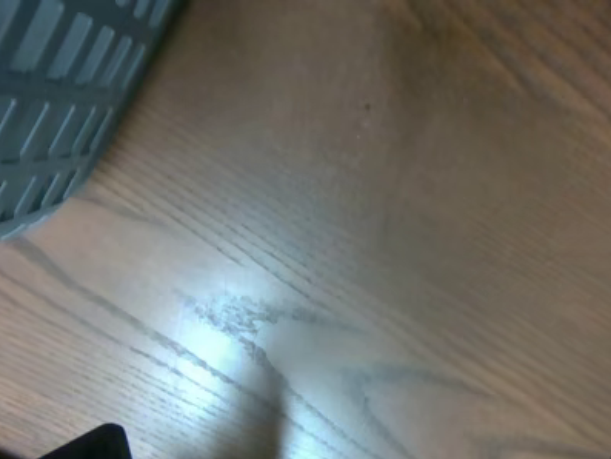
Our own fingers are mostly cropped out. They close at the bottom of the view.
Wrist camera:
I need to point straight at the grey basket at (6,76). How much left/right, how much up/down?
left by 116mm / up by 60mm
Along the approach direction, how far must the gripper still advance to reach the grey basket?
101mm
